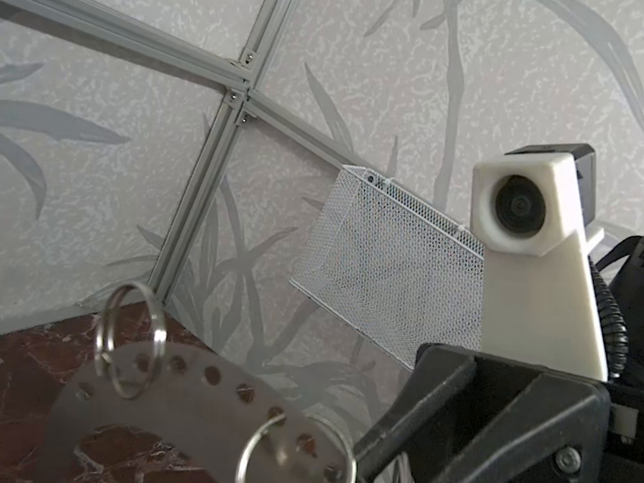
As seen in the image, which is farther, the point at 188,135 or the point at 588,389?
the point at 188,135

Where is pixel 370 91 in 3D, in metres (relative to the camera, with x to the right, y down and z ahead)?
(0.080, -0.217, 0.752)

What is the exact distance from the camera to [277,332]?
33.65 inches

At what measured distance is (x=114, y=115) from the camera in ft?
2.297

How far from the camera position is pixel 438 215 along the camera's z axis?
69.5 centimetres

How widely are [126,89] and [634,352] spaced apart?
2.196 ft

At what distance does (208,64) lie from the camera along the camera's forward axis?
74.4cm

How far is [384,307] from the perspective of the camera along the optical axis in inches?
28.99

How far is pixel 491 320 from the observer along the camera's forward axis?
7.14 inches

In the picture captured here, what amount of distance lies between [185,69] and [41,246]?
293 millimetres

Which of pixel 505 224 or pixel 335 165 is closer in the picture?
pixel 505 224

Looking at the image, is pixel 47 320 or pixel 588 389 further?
pixel 47 320

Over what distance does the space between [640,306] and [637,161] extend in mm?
489

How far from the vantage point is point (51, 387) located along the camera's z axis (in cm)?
63.6

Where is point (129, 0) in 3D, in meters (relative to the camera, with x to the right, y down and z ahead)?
(-0.219, -0.265, 0.627)

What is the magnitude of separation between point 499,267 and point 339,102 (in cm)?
63.8

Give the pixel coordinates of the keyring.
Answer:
(158, 350)

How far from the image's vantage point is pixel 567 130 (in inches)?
24.63
